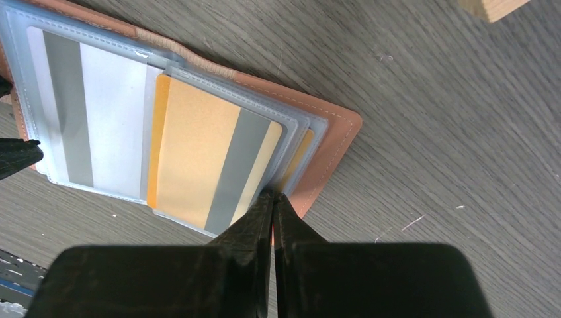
What's the distance from my viewpoint to the point at (406, 212) (cm)? Number only. Answer: 15.7
Could you estimate how far the point at (103, 99) is from the camera (cm)? Number only. Answer: 12.7
What depth does the camera see the point at (168, 32) at (cm)? Number only. Answer: 11.2
Estimate the distance between the camera and the point at (322, 136). Answer in cm. Number only. Answer: 12.8
farther from camera: the point at (242, 55) or the point at (55, 120)? Answer: point at (55, 120)
